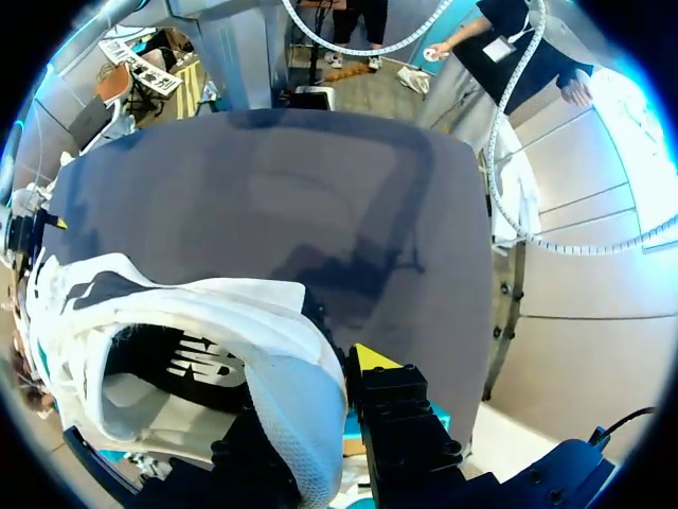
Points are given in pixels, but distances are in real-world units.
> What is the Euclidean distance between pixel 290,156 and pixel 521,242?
193.1 cm
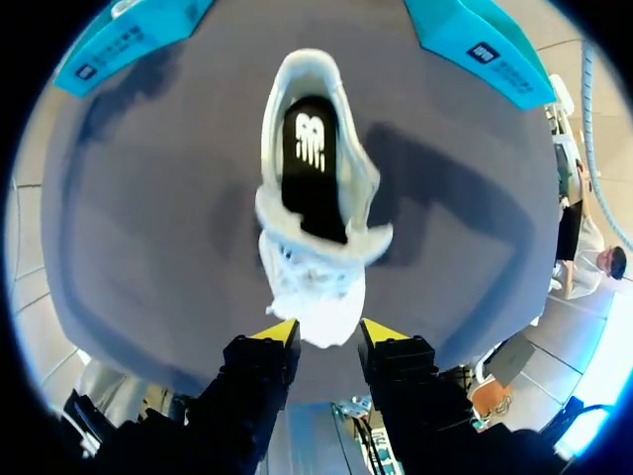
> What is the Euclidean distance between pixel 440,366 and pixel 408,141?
42.6 cm
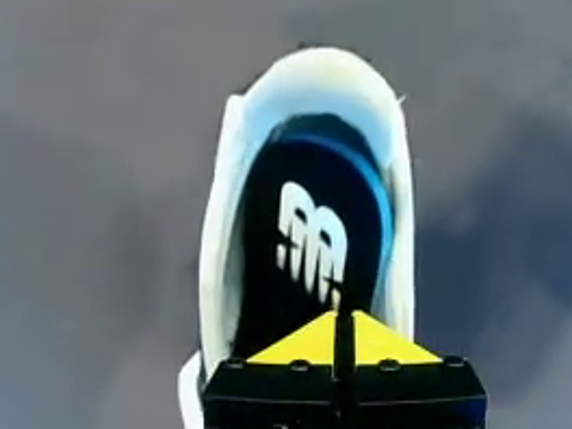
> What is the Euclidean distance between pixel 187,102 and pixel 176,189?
4.6 cm
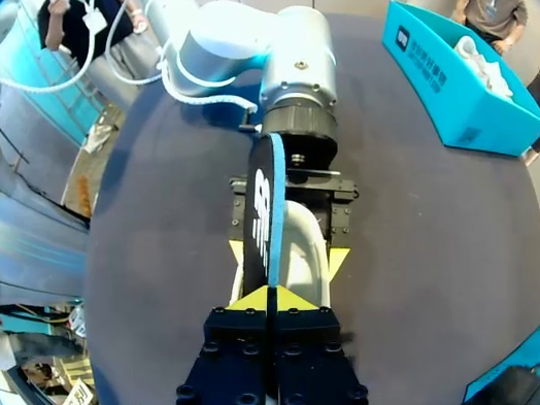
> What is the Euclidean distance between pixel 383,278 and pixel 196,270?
23.2 cm
